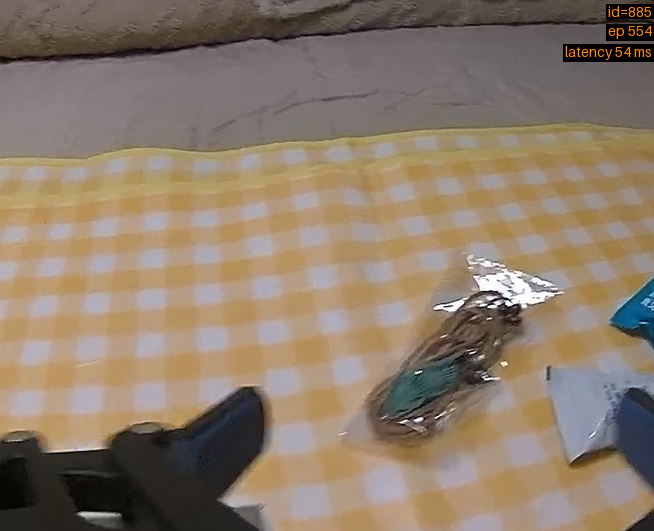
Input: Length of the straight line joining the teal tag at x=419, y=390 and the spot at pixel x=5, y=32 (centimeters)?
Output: Roughly 67.5 cm.
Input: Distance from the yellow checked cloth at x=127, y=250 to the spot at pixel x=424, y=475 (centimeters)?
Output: Roughly 26.1 cm.
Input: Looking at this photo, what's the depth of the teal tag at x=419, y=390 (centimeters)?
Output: Roughly 31.5 cm.
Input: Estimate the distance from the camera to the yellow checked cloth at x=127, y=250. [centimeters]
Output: Roughly 41.7 cm.
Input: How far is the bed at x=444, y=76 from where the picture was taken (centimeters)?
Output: Roughly 62.8 cm.
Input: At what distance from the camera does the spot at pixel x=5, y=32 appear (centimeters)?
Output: Roughly 63.7 cm.
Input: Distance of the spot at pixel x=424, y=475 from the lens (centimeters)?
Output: Roughly 28.8 cm.
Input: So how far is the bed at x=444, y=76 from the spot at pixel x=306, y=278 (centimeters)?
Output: Roughly 34.8 cm.
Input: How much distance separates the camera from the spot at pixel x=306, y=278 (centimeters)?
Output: Roughly 39.9 cm.
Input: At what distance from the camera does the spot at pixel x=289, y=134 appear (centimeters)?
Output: Roughly 54.1 cm.
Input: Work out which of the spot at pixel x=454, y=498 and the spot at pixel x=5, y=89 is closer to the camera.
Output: The spot at pixel x=454, y=498.
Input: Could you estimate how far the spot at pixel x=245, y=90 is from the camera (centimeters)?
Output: Roughly 61.2 cm.
